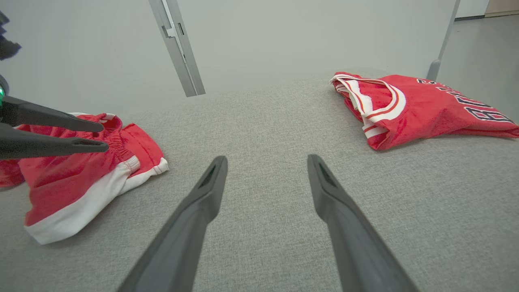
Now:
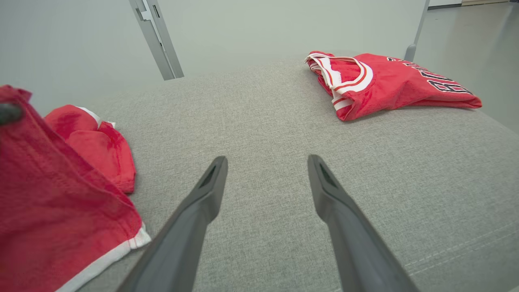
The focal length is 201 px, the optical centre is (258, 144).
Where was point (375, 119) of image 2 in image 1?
[410, 148]
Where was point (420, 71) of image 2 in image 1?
[456, 97]
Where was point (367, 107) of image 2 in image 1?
[401, 137]
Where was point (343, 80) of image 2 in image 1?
[374, 106]
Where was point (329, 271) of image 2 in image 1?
out of view
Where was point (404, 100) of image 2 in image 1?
[441, 129]
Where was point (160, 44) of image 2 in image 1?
[183, 59]
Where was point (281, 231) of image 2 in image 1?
[314, 275]
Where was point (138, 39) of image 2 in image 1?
[162, 55]
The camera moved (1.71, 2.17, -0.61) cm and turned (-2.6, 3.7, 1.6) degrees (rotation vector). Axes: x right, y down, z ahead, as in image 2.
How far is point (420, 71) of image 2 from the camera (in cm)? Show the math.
In image 1: (456, 97)
Lens distortion: too large to triangulate
Depth by eye ~ 28.1 cm
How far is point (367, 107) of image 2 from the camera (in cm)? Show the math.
In image 1: (401, 137)
Lens distortion: small
With the camera's turn undone = (401, 137) rotated by (2.6, -3.7, -1.6) degrees = (382, 125)
Parallax in y = 125 - 107 = 18 px
Pixels from centre = 125 - 144 = -19 px
Depth = (focal length * move down - pixels from centre * move ahead) / parallax = (201 * 2.17 - (-19) * (-0.61)) / 18 = (436.17 - 11.59) / 18 = 424.58 / 18 = 23.6 cm
